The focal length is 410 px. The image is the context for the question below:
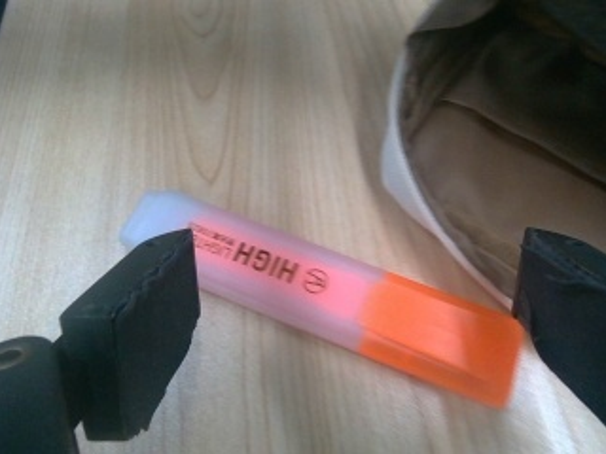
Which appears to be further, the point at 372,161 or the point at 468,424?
the point at 372,161

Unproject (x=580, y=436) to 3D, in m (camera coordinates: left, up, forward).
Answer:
(-0.073, -0.055, 0.104)

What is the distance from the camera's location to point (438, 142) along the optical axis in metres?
0.132

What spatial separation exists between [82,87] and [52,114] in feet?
0.054

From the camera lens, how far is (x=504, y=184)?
125 mm

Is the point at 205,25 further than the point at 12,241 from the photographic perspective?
Yes

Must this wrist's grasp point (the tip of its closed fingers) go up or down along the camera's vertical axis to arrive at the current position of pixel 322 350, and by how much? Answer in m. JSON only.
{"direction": "down", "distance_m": 0.030}

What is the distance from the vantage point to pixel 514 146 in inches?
5.02

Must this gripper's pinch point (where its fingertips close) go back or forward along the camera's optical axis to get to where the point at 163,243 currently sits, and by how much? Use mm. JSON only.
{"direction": "back", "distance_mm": 26}

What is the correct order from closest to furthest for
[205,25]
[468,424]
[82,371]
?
[82,371], [468,424], [205,25]

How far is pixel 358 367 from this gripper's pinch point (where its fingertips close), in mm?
35

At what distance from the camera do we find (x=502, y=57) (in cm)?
14.0

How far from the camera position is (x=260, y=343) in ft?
0.406

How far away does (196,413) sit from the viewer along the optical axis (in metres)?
0.117

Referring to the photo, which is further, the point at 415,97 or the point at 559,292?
the point at 415,97

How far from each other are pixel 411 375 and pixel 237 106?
0.117 meters

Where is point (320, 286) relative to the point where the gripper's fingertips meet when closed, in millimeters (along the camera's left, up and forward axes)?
(9, -10, 4)

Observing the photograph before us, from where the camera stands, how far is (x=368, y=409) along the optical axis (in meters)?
0.113

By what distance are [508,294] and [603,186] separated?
0.156 ft

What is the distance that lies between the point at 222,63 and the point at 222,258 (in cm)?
9.5

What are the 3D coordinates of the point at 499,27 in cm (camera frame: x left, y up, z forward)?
(-7.1, 7.2, 14.5)

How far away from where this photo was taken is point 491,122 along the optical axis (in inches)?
5.15

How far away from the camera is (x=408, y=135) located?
0.430 feet

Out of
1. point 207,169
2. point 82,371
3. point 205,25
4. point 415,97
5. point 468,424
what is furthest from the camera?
point 205,25

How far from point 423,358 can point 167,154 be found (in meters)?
0.115

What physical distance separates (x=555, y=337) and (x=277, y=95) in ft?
0.425

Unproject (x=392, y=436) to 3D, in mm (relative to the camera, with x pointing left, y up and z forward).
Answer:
(-24, -56, 109)
